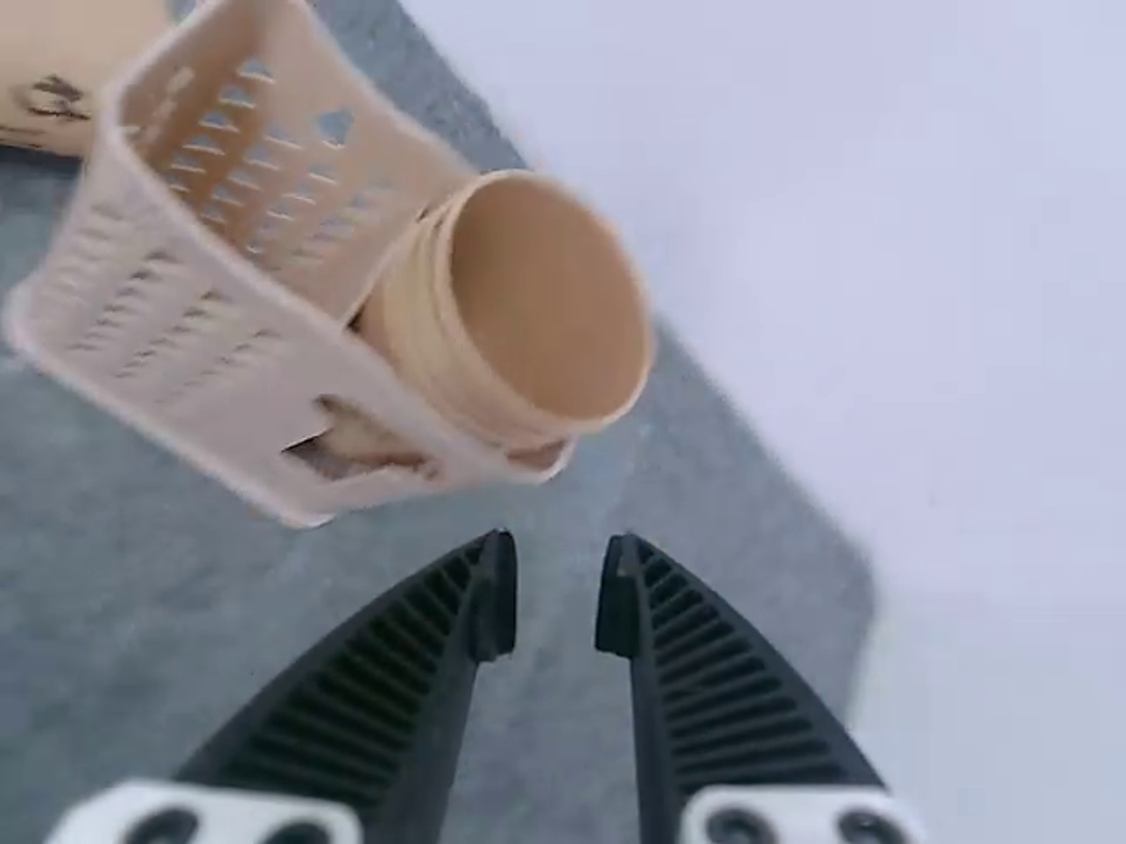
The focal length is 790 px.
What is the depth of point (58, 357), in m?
0.29
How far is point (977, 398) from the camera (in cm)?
51.4
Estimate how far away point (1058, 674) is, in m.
0.56
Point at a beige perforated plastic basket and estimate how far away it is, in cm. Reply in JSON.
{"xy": [252, 183], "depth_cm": 27.4}
